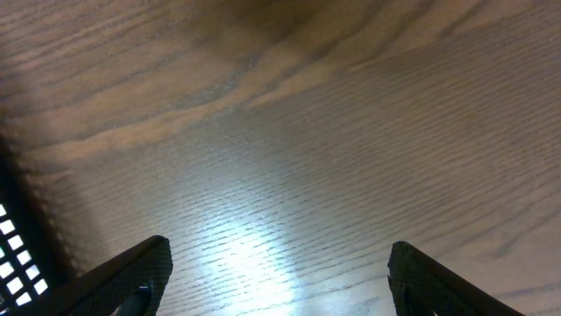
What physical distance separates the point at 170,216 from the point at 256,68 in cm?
13.0

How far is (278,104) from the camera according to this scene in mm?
204

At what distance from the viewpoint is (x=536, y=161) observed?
213 millimetres

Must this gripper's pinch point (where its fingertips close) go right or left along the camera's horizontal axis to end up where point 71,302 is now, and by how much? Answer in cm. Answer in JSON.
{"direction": "left", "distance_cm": 3.9}

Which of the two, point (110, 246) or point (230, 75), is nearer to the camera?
point (230, 75)

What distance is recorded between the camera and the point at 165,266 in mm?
92

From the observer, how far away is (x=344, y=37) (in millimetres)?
195

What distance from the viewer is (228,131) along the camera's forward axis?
8.18 inches

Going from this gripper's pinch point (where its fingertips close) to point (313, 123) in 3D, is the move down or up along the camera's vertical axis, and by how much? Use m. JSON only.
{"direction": "up", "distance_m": 0.059}

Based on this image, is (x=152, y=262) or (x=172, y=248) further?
(x=172, y=248)

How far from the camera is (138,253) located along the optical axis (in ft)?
0.25

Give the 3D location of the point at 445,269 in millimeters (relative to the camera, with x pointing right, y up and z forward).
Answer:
(42, -29, 71)

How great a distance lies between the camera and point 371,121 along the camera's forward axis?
0.679 feet

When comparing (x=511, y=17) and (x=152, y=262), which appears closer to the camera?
(x=152, y=262)

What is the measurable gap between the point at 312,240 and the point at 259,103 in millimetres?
114

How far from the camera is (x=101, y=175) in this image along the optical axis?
214 millimetres

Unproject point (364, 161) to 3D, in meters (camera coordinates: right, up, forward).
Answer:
(0.064, -0.003, 0.213)

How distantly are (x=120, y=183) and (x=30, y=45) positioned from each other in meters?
0.11

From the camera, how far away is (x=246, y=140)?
209 millimetres

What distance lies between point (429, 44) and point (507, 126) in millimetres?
86

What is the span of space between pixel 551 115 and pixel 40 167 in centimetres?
38.1

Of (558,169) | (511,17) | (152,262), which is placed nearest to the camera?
(152,262)

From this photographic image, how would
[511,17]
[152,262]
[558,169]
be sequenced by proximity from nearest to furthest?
[152,262], [511,17], [558,169]

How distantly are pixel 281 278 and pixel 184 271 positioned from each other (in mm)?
79

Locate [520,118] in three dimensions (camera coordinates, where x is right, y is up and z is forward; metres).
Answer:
(0.178, 0.028, 0.207)

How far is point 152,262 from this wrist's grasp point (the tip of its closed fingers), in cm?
3.9

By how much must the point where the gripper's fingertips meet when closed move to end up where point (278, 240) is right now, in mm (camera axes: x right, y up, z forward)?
(0, -31, 130)
